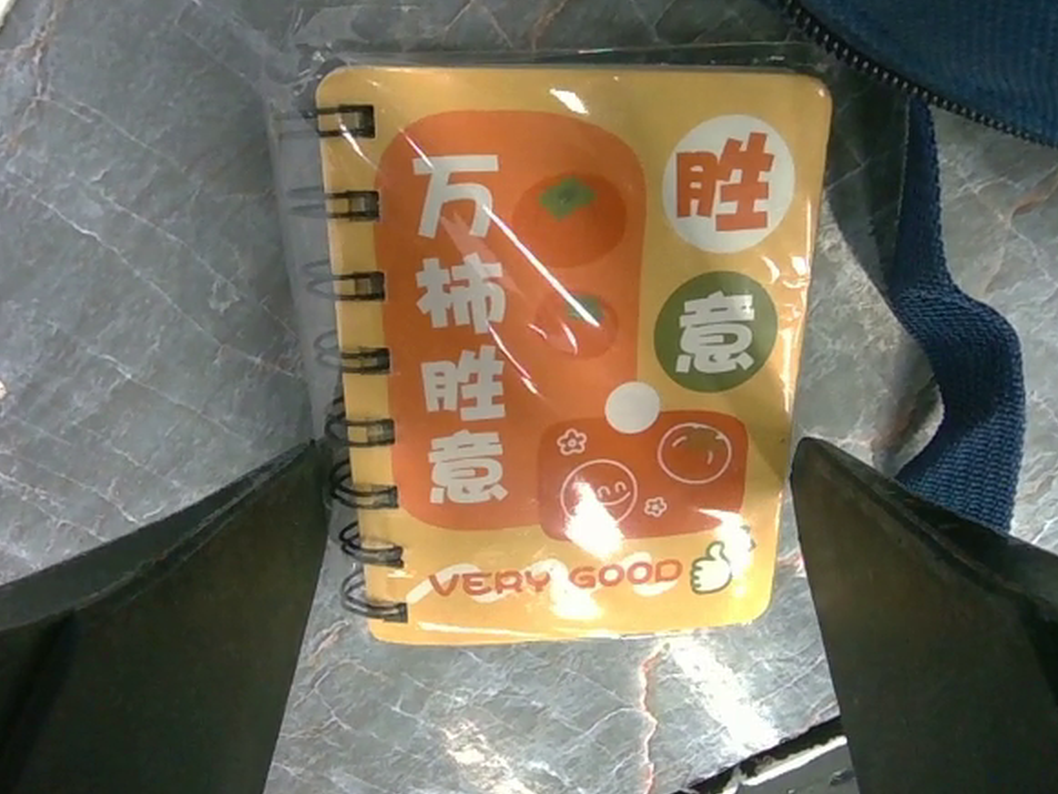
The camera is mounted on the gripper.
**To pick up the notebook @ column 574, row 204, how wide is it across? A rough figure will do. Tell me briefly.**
The notebook @ column 574, row 204 measures 8 cm across.

